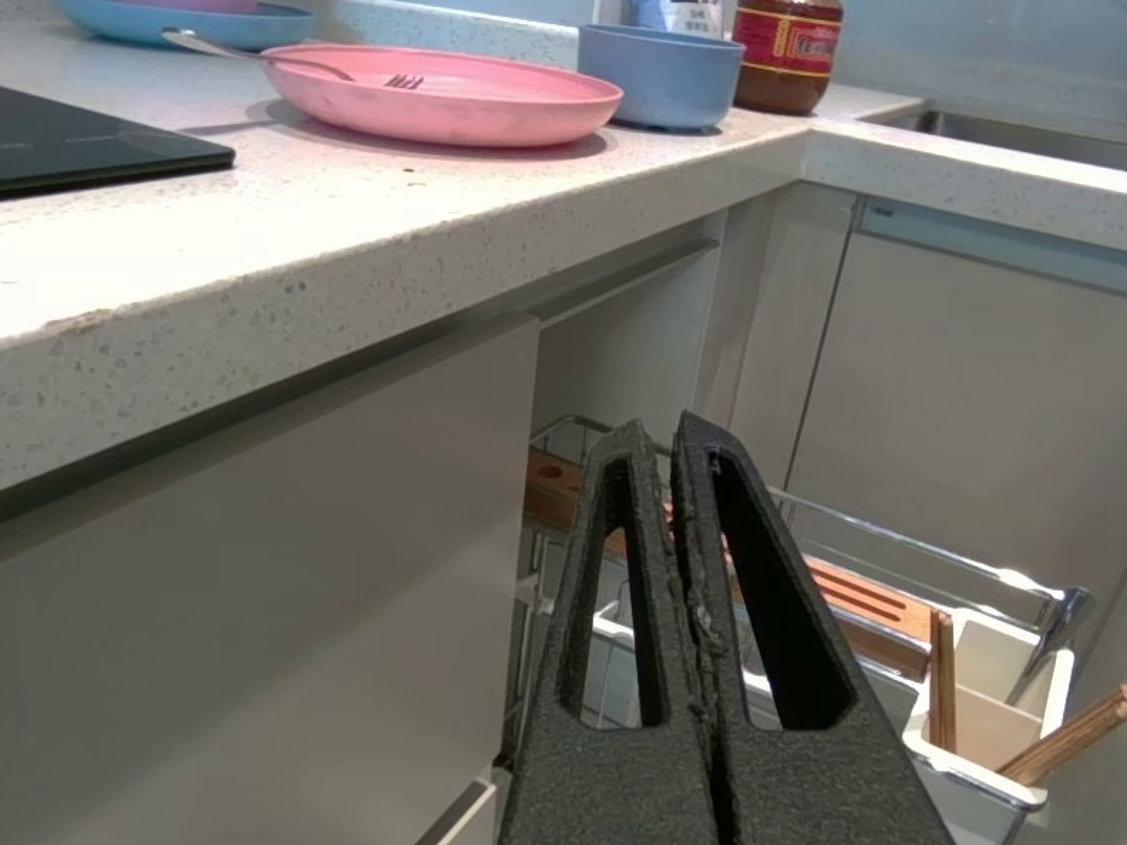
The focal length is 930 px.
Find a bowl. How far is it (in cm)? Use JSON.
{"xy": [675, 70], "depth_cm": 58.6}
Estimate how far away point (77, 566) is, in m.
0.290
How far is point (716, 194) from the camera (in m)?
0.603
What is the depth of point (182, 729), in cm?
35.7
